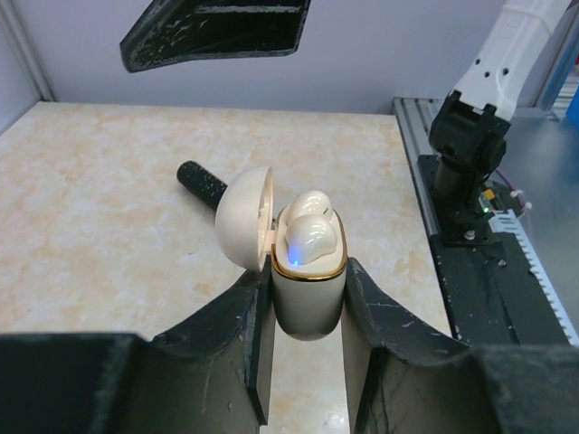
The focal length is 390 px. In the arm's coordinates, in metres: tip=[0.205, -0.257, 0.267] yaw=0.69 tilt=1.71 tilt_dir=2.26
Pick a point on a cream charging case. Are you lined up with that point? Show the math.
Cream charging case: pixel (307, 303)
Spot straight below the gripper: (306, 267)
Gap right in the picture ≈ 0.001 m
Gap up in the picture ≈ -0.033 m
Picture right, in the arm's axes = (cos(yaw), sin(yaw)) = (cos(0.69), sin(0.69)) = (0.771, 0.637)
Picture up, in the arm's axes = (-sin(yaw), cos(yaw)) = (-0.637, 0.771)
Move = gap right × picture right + gap up × picture up = 0.001 × (0.771, 0.637) + (-0.033) × (-0.637, 0.771) = (0.022, -0.025) m
New position = tip + move = (0.205, -0.257) + (0.022, -0.025) = (0.227, -0.282) m
Distance to move = √(0.022² + (-0.025)²) = 0.033 m
Lined up (within 0.02 m)? 0.033 ≥ 0.02, so no
